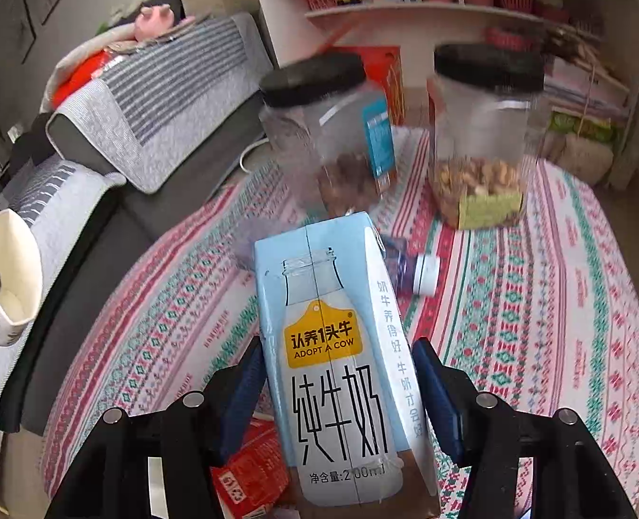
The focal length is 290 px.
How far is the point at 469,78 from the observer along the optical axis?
16.2cm

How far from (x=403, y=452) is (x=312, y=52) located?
1.026 m

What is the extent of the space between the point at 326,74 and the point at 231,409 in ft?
0.734

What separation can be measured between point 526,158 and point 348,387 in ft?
0.788

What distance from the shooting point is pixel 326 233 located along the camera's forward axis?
118 mm

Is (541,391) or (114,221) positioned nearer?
(541,391)

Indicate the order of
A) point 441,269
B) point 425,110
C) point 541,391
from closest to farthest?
point 541,391 < point 441,269 < point 425,110

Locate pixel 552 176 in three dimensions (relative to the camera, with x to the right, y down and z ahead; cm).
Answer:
(29.5, -11.2, 27.7)

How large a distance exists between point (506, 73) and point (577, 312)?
205mm

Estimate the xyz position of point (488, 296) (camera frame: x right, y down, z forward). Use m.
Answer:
(0.144, 0.031, 0.219)

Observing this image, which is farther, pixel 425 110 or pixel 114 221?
pixel 425 110

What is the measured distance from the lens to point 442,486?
139 millimetres

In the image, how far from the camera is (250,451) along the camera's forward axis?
0.135m

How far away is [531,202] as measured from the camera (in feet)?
0.872

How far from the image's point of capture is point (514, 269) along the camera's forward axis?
0.223 meters

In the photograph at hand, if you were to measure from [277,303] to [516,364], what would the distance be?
7.50 inches

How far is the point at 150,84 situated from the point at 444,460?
84.5cm

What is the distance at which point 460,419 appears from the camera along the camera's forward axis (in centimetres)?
6.3

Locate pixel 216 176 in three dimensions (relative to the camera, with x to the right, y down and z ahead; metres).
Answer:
(-0.324, -0.261, 0.854)

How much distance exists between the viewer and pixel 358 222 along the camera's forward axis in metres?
0.117

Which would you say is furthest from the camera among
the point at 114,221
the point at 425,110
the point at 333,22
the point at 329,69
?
the point at 425,110

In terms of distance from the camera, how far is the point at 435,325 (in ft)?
0.716

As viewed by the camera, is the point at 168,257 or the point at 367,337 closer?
the point at 367,337
